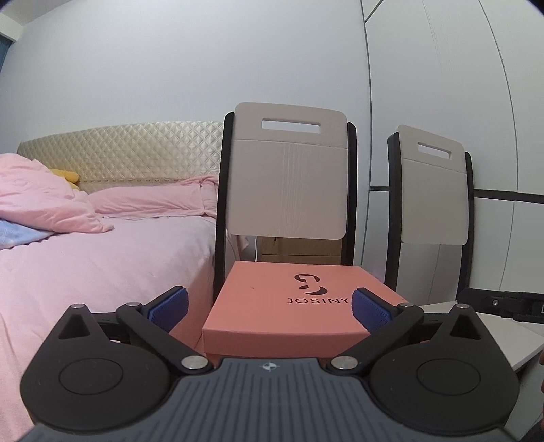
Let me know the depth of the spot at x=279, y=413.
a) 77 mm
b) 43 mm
b)
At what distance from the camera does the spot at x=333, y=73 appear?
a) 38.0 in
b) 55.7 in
b)
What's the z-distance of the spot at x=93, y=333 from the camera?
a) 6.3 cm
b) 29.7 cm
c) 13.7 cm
a)
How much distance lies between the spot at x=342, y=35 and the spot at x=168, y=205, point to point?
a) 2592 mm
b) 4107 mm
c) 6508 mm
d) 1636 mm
d)
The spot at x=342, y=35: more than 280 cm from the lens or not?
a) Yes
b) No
b)
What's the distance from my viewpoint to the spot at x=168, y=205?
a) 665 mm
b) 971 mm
b)
